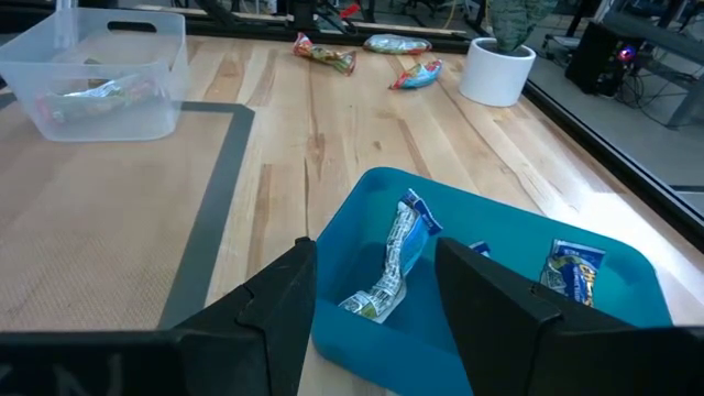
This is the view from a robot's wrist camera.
Along the tool axis, the teal bin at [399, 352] sits beyond the tool tip by 0.041 m.
Looking through the wrist camera, the vertical separation between the gripper's forward line and the teal bin is 0.077 m down.
With the gripper as reference, the teal bin sits to the right.
